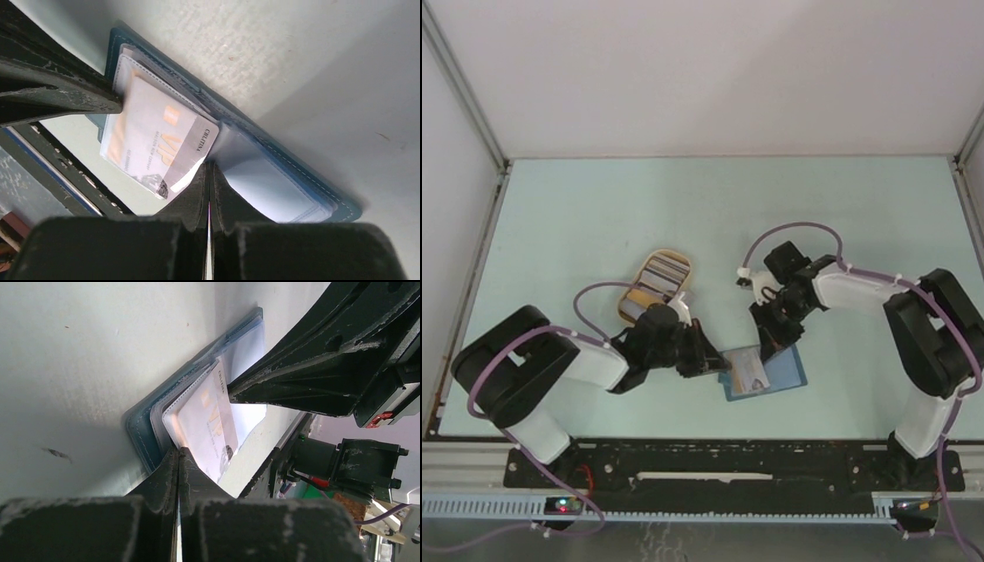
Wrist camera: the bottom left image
Operator: Camera distance of the wallet at <138, 431>? (in inches) No need to be exact. Use a full sentence.
Robot: From the lens, the wallet at <138, 431> is about 5 inches away.
Operator: I'm aiming for the card at <207, 419>: left or right from here? Use a full sentence.
Robot: From the hand's current position, the card at <207, 419> is to the right.
Operator: How much more must the gripper move forward for its fingers to be level with the card at <207, 419>? (in inches) No need to be exact. Use a full sentence.
Robot: The forward offset of the card at <207, 419> from the gripper's fingertips along the gripper's pointing direction is 1 inch.
